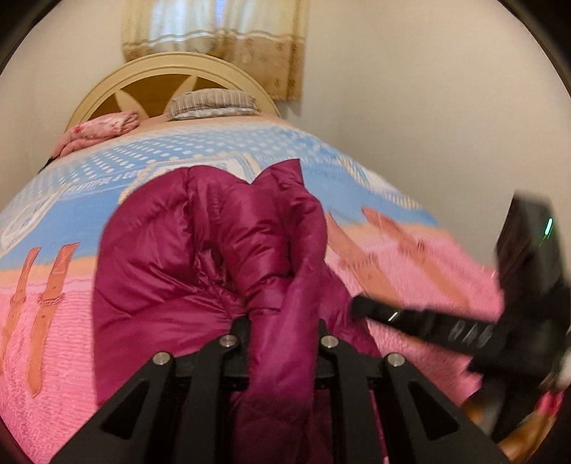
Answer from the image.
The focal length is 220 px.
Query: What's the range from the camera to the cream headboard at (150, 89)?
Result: ~107.7 centimeters.
